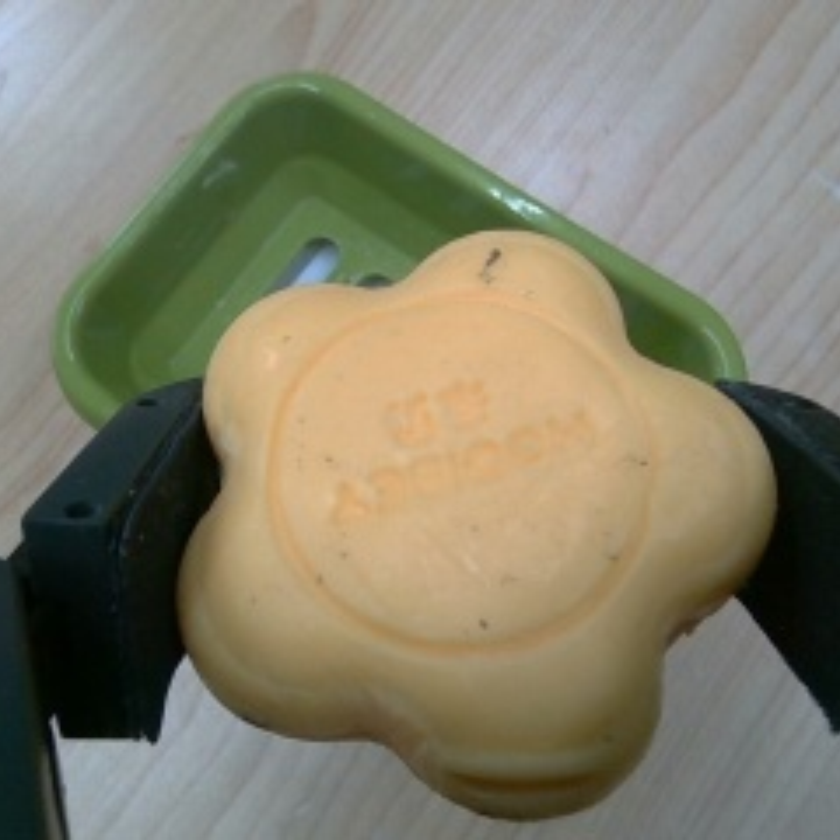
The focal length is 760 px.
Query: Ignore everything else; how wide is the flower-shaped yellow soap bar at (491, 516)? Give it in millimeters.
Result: 48
